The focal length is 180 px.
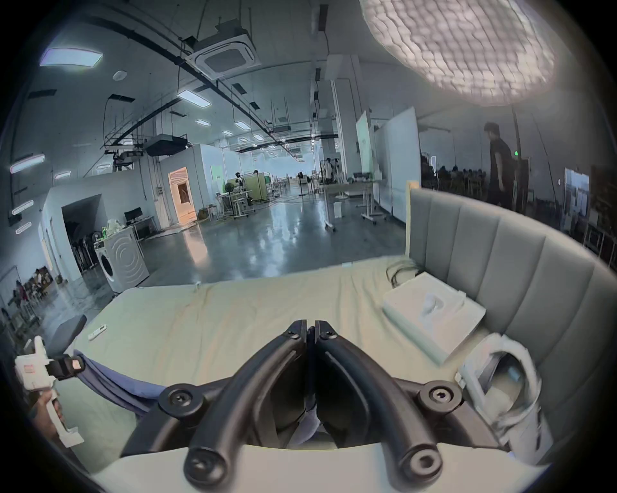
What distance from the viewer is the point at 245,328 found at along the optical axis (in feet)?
1.748

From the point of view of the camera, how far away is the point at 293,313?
1.885ft

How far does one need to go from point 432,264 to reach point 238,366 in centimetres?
80.2

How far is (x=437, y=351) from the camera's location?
0.324 meters

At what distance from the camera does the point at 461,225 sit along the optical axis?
1.511 feet

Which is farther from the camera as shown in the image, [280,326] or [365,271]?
[365,271]

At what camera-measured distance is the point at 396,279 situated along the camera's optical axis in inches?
25.49

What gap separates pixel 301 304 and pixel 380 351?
0.311 metres

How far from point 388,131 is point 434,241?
297.2cm

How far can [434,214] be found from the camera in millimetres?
604

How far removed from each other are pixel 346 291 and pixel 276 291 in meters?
0.276

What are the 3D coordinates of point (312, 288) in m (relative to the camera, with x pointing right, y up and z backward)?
(0.015, -0.159, -0.694)

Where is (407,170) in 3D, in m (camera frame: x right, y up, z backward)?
(1.474, 1.128, -2.307)

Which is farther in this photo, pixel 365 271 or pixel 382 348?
pixel 365 271

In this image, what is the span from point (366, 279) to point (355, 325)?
24.1 cm

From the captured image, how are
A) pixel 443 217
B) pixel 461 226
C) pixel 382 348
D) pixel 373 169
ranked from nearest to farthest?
1. pixel 382 348
2. pixel 461 226
3. pixel 443 217
4. pixel 373 169

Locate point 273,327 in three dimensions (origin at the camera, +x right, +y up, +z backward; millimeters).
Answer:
(-110, -252, -527)

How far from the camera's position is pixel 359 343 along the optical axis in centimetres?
42.6

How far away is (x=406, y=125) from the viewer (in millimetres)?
2002

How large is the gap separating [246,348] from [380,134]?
3.913 meters

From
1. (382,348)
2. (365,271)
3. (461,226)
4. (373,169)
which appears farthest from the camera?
(373,169)

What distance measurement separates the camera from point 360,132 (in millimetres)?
3542

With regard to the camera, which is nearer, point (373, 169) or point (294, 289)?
point (294, 289)
